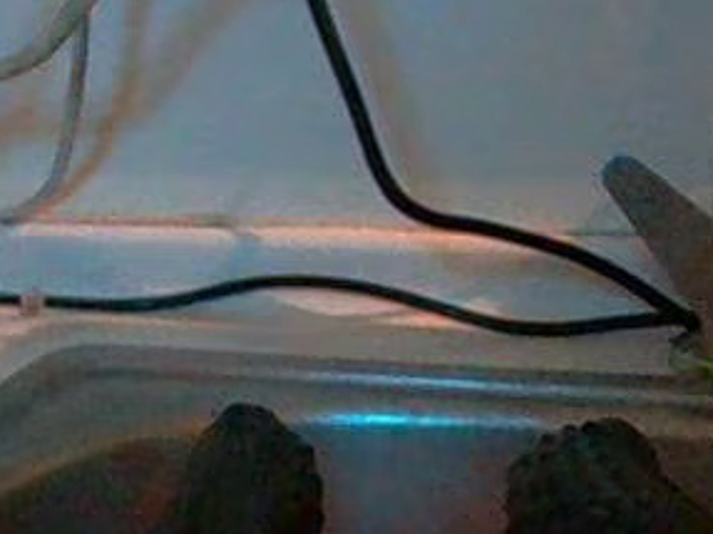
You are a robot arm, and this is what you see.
(1) Where along the depth axis is pixel column 190, row 356, counting from the camera? Tell me briefly.
Solution: About 0.382 meters from the camera.
(2) Give me the depth of pixel column 590, row 103. Tell me briefly.
Solution: It's roughly 0.402 meters from the lens.
(3) Which object, pixel column 279, row 309 or pixel column 197, row 403, has more distance to the camera? Tell me briefly.
Solution: Pixel column 279, row 309, I'd say.
(4) Say the depth of pixel column 254, row 70. Tell me briefly.
Solution: Roughly 0.424 meters.
(5) What depth does the camera see pixel column 38, row 88 at? Tell me briefly.
Solution: I'd say 0.442 meters.
(6) I want to know how far pixel column 197, row 403 is from pixel column 590, row 103. Tell me briefly.
Solution: approx 0.194 meters
(7) Need depth of pixel column 160, row 249 from the camera. Tell me briefly.
Solution: 0.445 meters, roughly.
